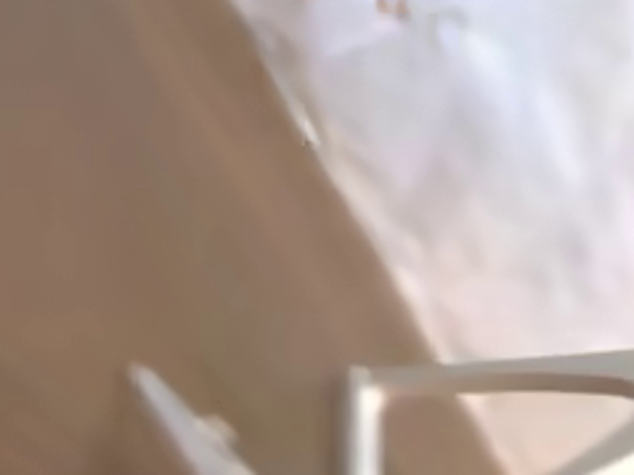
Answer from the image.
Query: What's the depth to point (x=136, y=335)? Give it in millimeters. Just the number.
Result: 388
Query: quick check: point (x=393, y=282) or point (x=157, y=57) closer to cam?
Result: point (x=157, y=57)
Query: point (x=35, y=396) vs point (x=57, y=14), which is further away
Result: point (x=57, y=14)
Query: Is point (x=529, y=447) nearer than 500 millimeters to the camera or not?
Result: no
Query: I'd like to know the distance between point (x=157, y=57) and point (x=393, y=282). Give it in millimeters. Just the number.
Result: 365
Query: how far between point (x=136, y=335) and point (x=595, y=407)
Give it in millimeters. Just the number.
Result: 686
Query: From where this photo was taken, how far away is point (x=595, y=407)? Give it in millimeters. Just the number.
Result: 931
